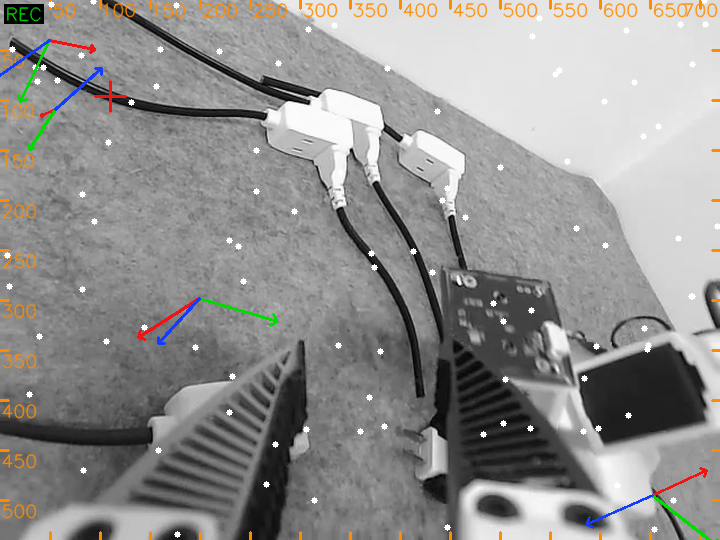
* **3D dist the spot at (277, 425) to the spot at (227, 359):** 5 inches.
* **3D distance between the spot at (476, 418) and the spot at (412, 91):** 18 inches.
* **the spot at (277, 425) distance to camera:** 4 inches.
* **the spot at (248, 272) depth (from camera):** 10 inches.
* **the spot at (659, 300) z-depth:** 26 inches.
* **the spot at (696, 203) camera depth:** 25 inches.
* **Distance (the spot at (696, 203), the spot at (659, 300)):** 5 inches.
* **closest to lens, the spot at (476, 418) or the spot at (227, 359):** The spot at (476, 418).
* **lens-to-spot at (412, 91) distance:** 20 inches.
